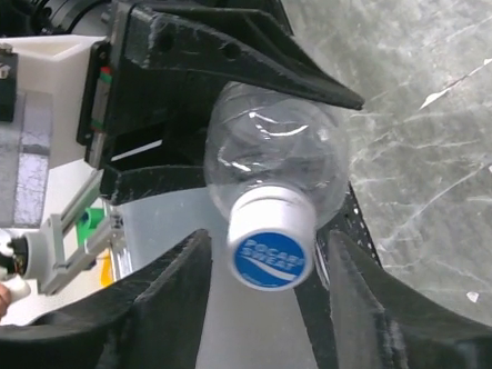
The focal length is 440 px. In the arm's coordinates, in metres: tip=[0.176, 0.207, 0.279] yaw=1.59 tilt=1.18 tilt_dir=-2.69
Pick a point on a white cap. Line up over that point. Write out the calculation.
White cap: at (272, 219)
Going straight down, the gripper lands at: (269, 238)
Offset right in the image: about 0.007 m
Offset up in the image: about 0.006 m
Image right, in the arm's axes = (cos(yaw), sin(yaw)) = (cos(1.59), sin(1.59)) = (-0.019, 1.000)
Image up, in the arm's axes = (-sin(yaw), cos(yaw)) = (-1.000, -0.019)
Move = offset right * image right + offset up * image up = 0.007 * (-0.019, 1.000) + 0.006 * (-1.000, -0.019) = (-0.006, 0.007) m
Target = tip + move = (0.176, 0.207) + (-0.006, 0.007) = (0.170, 0.214) m
Distance to move = sqrt((-0.006)^2 + 0.007^2) = 0.009 m
Lined up to begin with (within 0.02 m)? 0.009 < 0.02, so yes
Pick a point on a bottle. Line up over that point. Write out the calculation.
Bottle: at (278, 147)
Going straight down, the gripper lands at: (269, 238)
Offset right in the image: about -0.018 m, ignoring height (the point only appears right of the landing spot because of the viewpoint)
Offset up in the image: about 0.038 m
Image right, in the arm's axes = (cos(yaw), sin(yaw)) = (cos(1.59), sin(1.59)) = (-0.019, 1.000)
Image up, in the arm's axes = (-sin(yaw), cos(yaw)) = (-1.000, -0.019)
Move = offset right * image right + offset up * image up = -0.018 * (-0.019, 1.000) + 0.038 * (-1.000, -0.019) = (-0.038, -0.019) m
Target = tip + move = (0.176, 0.207) + (-0.038, -0.019) = (0.138, 0.188) m
Distance to move = sqrt((-0.038)^2 + (-0.019)^2) = 0.042 m
Lined up to begin with (within 0.02 m)? 0.042 >= 0.02, so no
